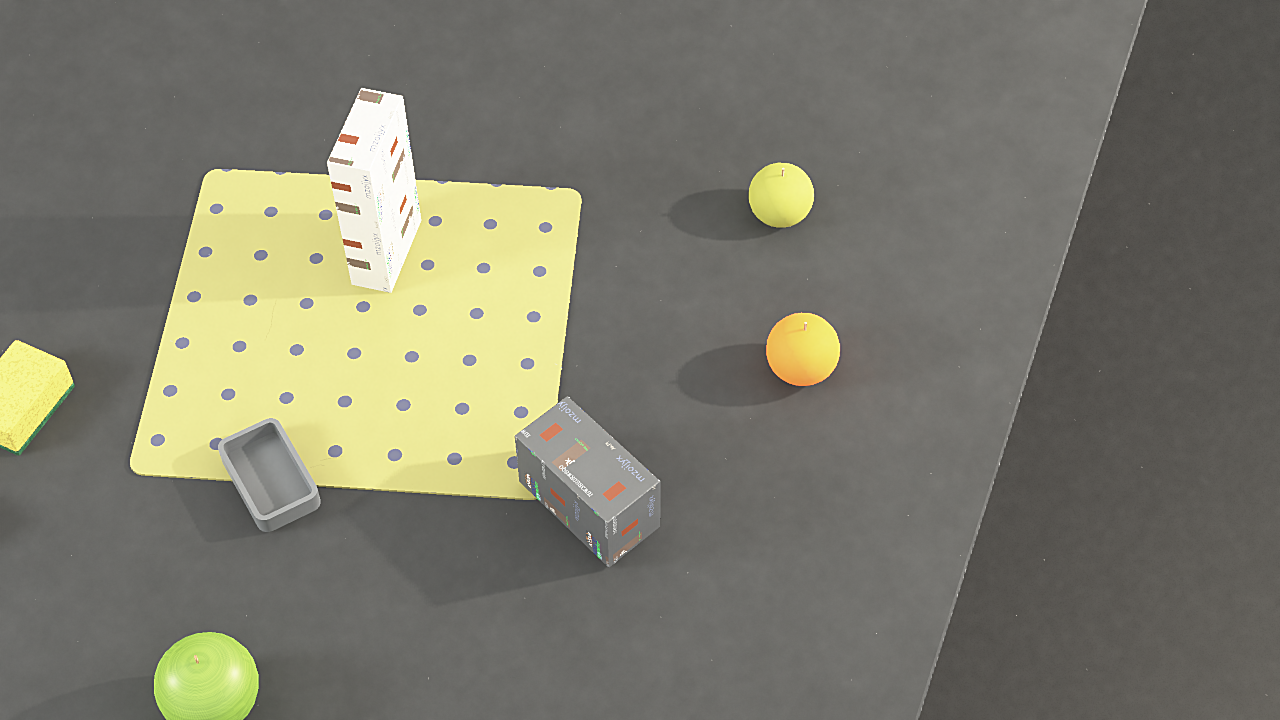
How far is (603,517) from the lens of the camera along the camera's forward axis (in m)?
1.671

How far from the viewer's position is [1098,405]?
111.27 inches

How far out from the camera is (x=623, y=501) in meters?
1.680

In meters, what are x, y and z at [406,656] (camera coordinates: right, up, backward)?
(-0.195, -0.248, -1.687)

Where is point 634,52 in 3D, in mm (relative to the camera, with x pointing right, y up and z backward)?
(-6, 317, -2081)

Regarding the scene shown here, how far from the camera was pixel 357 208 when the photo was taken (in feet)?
5.922

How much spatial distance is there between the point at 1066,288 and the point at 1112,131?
322 millimetres

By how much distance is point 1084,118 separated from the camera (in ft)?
6.645

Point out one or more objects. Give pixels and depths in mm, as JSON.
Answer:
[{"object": "tray", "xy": [269, 474], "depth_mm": 1783}, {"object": "box", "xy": [588, 481], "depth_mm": 1691}]

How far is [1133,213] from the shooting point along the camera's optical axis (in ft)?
9.921

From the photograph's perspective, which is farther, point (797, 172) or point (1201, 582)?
point (1201, 582)

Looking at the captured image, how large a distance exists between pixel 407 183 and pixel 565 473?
0.352 m

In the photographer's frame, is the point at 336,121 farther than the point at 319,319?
Yes

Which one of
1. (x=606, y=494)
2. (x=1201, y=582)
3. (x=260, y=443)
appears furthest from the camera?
(x=1201, y=582)

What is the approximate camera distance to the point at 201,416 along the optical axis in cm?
182.2

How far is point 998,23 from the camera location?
2.102m

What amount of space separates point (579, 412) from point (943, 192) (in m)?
0.472

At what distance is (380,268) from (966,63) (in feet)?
2.120
